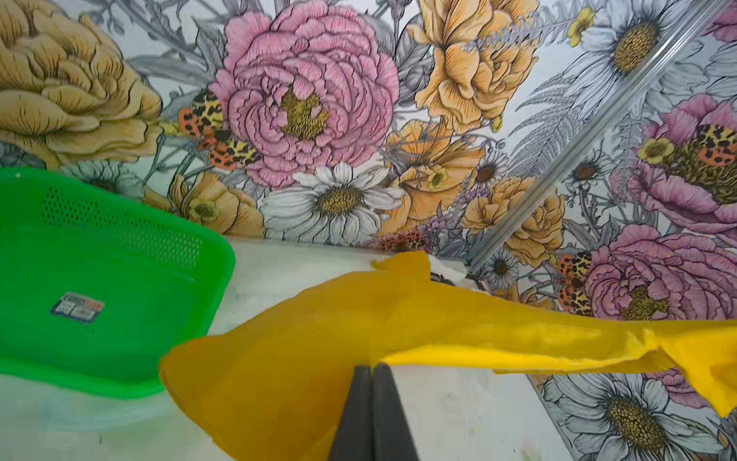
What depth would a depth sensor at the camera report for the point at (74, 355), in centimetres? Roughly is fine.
47

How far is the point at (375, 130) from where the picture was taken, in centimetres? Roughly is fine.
66

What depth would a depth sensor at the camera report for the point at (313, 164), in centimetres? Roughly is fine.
68

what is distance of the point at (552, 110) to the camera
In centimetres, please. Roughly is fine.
76

